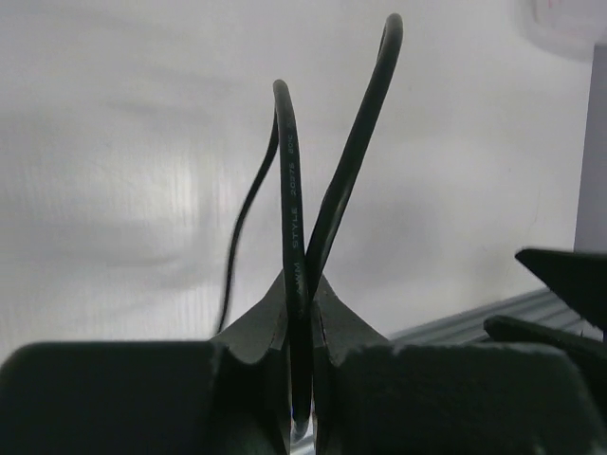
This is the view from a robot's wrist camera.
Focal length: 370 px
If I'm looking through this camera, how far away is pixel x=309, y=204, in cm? I'd say 33.2 cm.
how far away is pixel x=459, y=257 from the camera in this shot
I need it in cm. 44.9 cm from the camera.
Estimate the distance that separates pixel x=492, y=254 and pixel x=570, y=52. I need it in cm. They're about 34.5 cm apart.
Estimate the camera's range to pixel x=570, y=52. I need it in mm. The camera is 537 mm from pixel x=570, y=52.
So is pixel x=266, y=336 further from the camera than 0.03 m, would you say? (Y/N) Y
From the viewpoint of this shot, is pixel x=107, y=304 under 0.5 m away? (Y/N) Y
